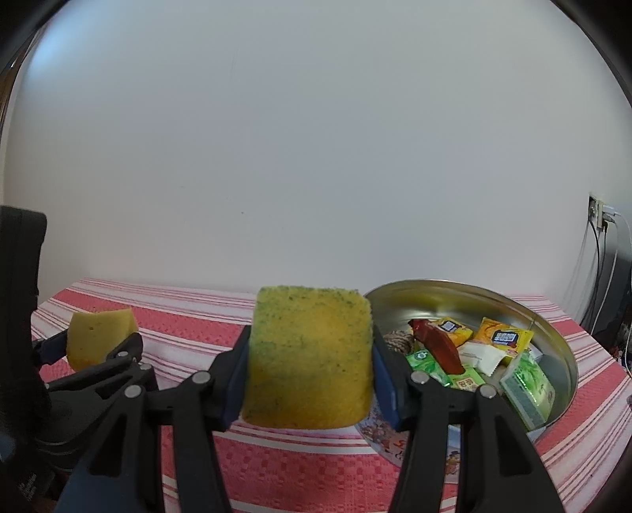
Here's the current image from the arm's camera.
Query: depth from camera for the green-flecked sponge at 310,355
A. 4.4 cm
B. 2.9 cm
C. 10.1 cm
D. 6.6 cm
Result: C. 10.1 cm
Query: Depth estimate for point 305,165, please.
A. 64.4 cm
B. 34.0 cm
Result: B. 34.0 cm
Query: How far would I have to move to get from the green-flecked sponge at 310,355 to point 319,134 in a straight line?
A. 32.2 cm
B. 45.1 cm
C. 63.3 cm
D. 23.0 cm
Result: A. 32.2 cm
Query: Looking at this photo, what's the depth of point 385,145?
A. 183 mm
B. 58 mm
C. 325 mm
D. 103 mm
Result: C. 325 mm
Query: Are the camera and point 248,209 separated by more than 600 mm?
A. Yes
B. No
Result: B. No
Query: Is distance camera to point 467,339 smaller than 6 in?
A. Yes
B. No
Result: B. No
